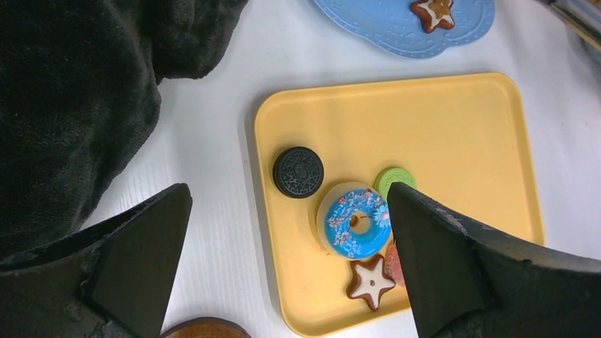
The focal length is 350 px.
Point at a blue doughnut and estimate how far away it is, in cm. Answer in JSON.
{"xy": [356, 246], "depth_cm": 29.8}
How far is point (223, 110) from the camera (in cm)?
30.7
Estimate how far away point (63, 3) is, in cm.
14.2
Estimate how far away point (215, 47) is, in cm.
25.3
